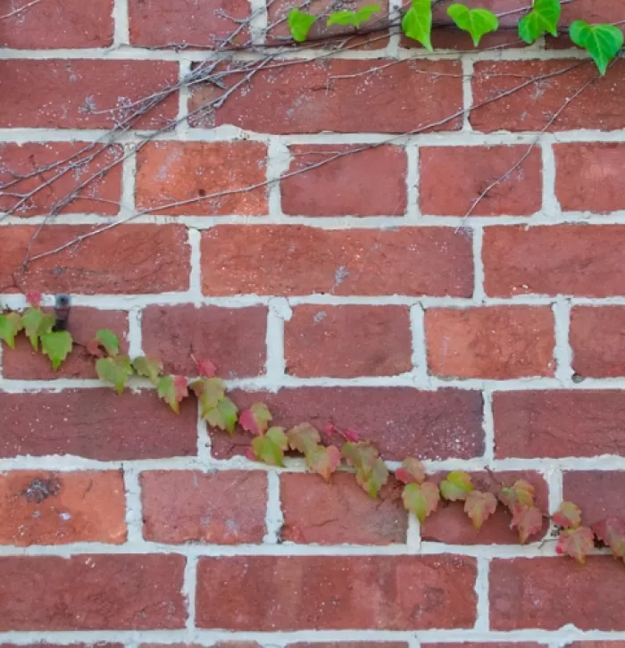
How far does the ivy leaf at (x=597, y=41) lie from the point of view of this shot?
90.8 centimetres
Give the depth of the red brick at (x=335, y=592) relative to the camera.
93.0 centimetres
Is pixel (x=141, y=413) out past 130 centimetres from the camera? (yes/no)
no
Find the depth of pixel (x=211, y=124).
94.3 centimetres
Along the viewing direction, how far away is pixel (x=245, y=79)?
94.1 centimetres
